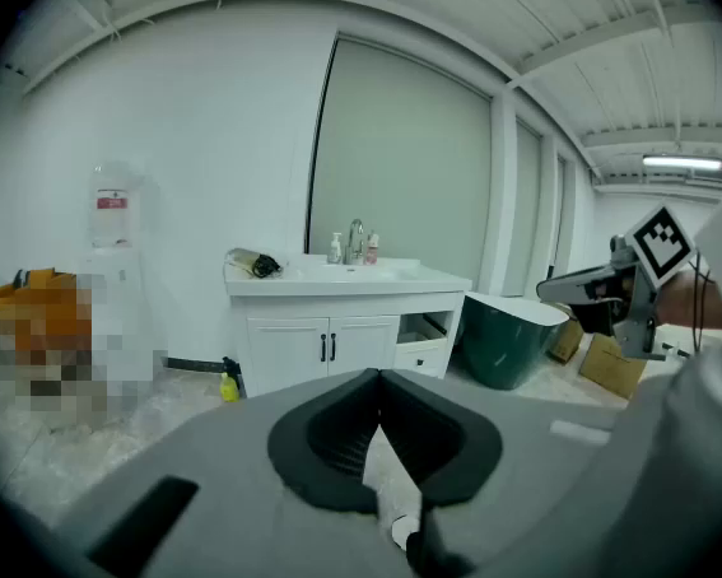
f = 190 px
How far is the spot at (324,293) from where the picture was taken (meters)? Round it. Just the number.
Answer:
0.65
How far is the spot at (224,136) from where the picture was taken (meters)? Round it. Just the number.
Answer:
0.78
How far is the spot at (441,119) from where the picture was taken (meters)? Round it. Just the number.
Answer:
1.18
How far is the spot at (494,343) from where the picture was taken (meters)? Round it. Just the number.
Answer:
0.98
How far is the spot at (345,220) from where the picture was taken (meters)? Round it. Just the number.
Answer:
1.23
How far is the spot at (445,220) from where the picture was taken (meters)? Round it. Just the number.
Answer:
1.41
